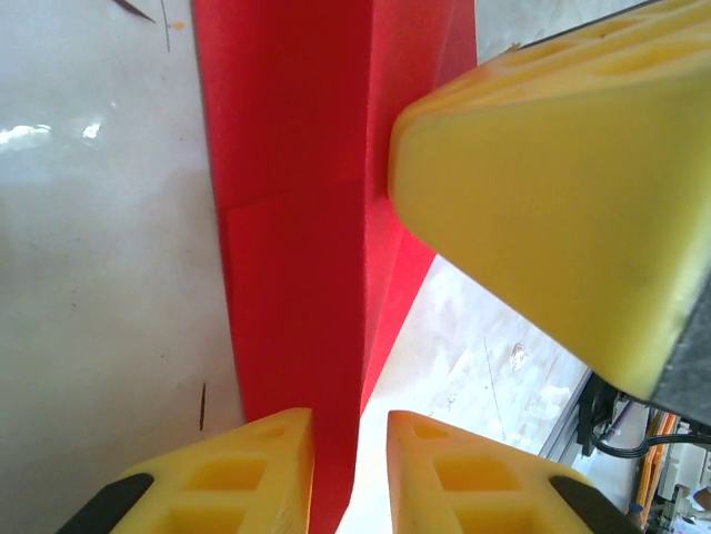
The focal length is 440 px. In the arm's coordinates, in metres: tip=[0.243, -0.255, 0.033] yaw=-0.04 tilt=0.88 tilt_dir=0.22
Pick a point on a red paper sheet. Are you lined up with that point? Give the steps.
Red paper sheet: pixel (309, 80)
Spot straight below the gripper: (351, 430)
Error right in the image ~ -0.009 m
Error up in the image ~ 0.069 m
Image right, in the arm's axes = (cos(yaw), sin(yaw)) = (cos(-0.04), sin(-0.04)) = (0.999, -0.040)
Image up, in the arm's axes = (-sin(yaw), cos(yaw)) = (0.040, 0.999)
Move = error right * image right + error up * image up = -0.009 * (0.999, -0.040) + 0.069 * (0.040, 0.999) = (-0.006, 0.069) m
Goal = tip + move = (0.243, -0.255) + (-0.006, 0.069) = (0.237, -0.186) m
Distance to move = sqrt((-0.006)**2 + 0.069**2) = 0.069 m
Lined up (within 0.02 m)? 0.069 >= 0.02, so no
